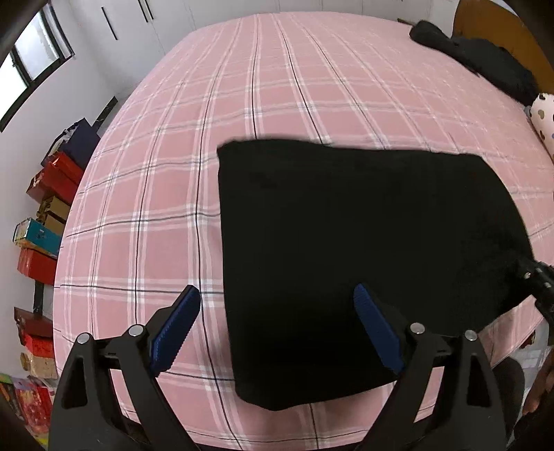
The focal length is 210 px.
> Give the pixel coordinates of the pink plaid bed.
(312, 87)
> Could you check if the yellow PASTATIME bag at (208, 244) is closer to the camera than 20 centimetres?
not in view
